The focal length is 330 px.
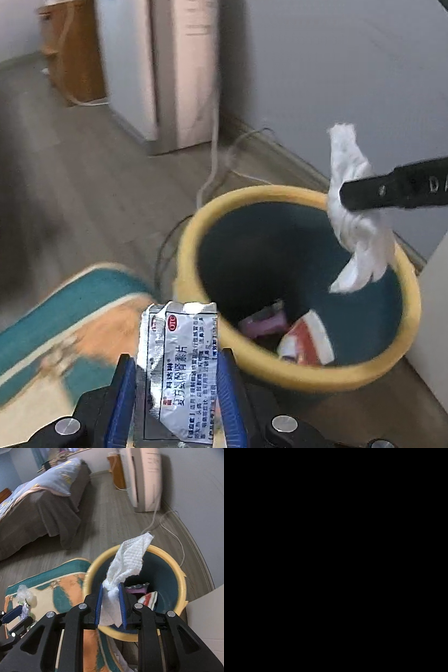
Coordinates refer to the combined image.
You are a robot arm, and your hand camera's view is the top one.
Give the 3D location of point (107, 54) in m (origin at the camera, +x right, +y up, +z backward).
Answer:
(-0.362, 0.584, -0.971)

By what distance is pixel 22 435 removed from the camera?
19.2cm

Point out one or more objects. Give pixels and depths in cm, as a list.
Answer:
- tissue (362, 232): 19.1 cm
- yellow-rimmed teal trash bin (413, 313): 28.5 cm
- white appliance (173, 43): 79.0 cm
- silver foil medicine packet (181, 357): 11.2 cm

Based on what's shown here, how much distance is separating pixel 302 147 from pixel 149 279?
52.0cm

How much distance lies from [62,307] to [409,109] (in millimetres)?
657

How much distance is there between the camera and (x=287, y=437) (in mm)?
66

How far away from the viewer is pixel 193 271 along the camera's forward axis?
297 millimetres

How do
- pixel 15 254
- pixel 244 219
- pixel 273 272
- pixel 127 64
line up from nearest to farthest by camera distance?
pixel 244 219
pixel 273 272
pixel 15 254
pixel 127 64

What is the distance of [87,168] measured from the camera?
36.12 inches

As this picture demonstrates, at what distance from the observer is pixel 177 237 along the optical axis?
28.26 inches

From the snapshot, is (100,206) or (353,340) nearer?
(353,340)

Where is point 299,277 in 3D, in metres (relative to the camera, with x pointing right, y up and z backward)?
(0.114, -0.076, -0.486)

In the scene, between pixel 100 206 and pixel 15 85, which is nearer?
pixel 100 206

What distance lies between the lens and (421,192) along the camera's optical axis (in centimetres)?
11.4

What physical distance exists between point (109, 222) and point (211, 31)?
1.964 ft

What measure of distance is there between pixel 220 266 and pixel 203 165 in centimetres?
58.7

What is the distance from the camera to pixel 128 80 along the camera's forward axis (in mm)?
908

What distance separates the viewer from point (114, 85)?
102.8cm
